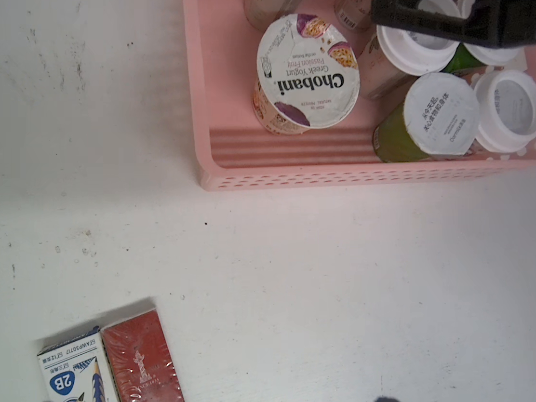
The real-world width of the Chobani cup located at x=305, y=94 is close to 3.4 inches.
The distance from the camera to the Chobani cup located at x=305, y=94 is 10.6 inches.
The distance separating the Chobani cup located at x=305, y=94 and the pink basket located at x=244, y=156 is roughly 3.0 inches.
